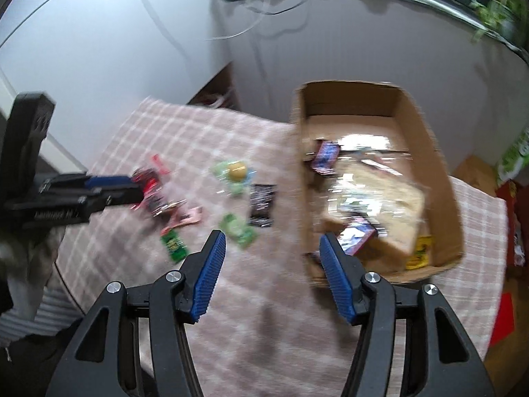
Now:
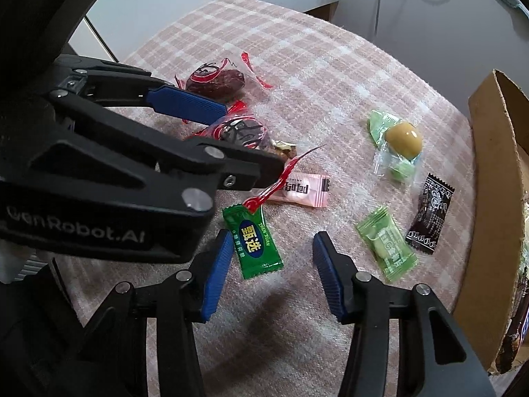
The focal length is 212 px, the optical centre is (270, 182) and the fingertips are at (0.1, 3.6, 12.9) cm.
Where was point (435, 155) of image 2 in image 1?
[264, 169]
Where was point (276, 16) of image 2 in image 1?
[170, 117]
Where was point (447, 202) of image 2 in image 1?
[271, 194]
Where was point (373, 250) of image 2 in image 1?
[228, 234]
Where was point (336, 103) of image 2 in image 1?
[201, 167]
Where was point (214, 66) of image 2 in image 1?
[140, 170]
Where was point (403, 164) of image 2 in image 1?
[236, 186]
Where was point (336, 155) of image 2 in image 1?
[204, 194]
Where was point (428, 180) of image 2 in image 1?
[254, 188]
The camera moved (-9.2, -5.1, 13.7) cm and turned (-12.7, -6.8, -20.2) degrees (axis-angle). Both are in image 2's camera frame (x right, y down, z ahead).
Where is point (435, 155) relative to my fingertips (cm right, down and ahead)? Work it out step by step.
In image 1: (264, 169)
Lens distortion: too large to triangulate
Depth ≈ 13.2 cm
Right of the camera ≈ 13.4 cm
Down from the camera ≈ -2.2 cm
From the fingertips = (right, down, depth) - fingertips = (13.4, -2.2, 13.2) - (0.1, 3.6, 12.9) = (13.3, -5.8, 0.3) cm
Between the fingers? no
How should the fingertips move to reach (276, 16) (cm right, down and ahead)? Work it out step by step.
In image 1: (170, 117)
Lens distortion: too large to triangulate
Depth ≈ 20.7 cm
Right of the camera ≈ 0.7 cm
Down from the camera ≈ -20.9 cm
From the fingertips = (right, down, depth) - fingertips = (0.7, -20.9, 20.7) - (0.1, 3.6, 12.9) = (0.6, -24.5, 7.8) cm
Between the fingers? no
